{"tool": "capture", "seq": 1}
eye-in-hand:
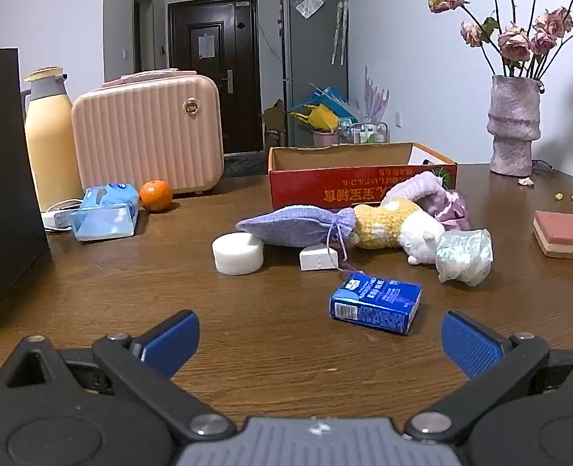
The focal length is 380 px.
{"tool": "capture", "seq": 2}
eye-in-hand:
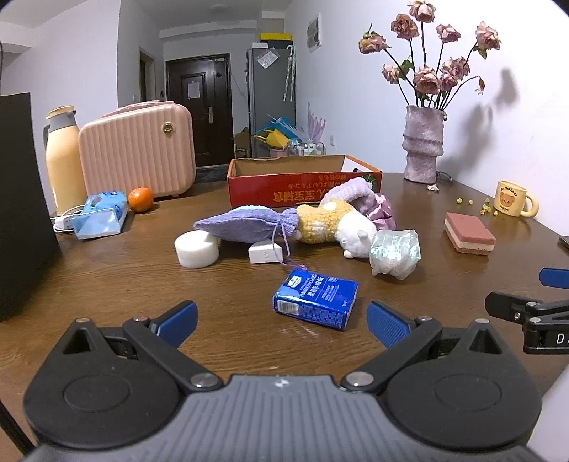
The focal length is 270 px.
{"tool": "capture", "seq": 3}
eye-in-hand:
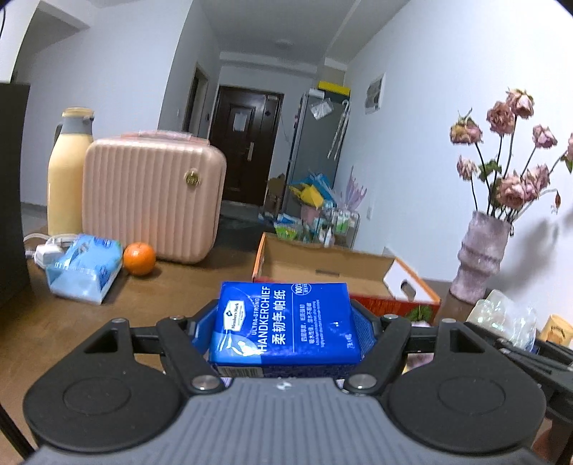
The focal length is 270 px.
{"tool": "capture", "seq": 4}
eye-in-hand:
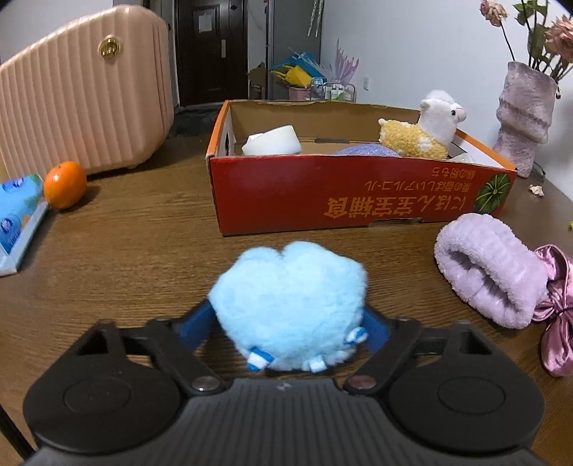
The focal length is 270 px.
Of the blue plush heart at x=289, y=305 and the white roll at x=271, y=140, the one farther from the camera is the white roll.
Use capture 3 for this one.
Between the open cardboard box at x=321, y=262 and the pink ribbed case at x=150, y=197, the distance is 39 cm.
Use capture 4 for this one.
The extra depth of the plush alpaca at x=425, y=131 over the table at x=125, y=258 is 11 cm.
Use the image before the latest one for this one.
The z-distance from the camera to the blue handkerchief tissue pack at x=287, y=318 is 13 cm.
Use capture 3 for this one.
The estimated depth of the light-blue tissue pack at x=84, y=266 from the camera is 31 cm.
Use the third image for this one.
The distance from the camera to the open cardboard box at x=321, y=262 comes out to 61 cm.
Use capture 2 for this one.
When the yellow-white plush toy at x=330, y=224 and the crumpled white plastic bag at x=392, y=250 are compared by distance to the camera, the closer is the crumpled white plastic bag.
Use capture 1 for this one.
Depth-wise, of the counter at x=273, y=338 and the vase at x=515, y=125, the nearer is the counter.
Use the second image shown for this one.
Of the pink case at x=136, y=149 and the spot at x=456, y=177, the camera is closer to the pink case at x=136, y=149.
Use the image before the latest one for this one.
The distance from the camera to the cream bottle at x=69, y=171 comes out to 43 cm.
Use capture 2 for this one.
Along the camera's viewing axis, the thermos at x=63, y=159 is 50 cm out.
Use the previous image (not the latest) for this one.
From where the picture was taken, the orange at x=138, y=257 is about 42 cm away.
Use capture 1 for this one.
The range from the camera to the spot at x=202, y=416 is 6 cm.
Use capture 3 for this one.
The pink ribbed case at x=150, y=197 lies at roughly 46 cm from the camera.
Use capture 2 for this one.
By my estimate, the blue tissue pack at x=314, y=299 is 24 cm from the camera.
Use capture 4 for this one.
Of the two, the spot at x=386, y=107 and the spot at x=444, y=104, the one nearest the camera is the spot at x=444, y=104.
